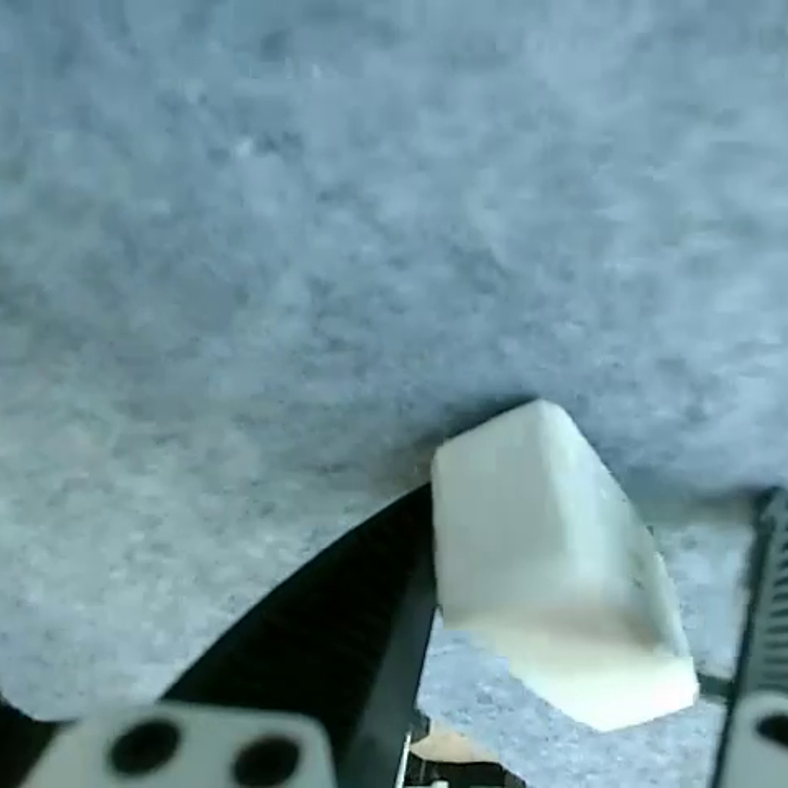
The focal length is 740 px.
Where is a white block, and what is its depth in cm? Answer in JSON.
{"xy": [552, 573], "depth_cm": 8.9}
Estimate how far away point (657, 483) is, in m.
0.12
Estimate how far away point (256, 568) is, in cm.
14.5
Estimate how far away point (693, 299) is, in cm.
9.0
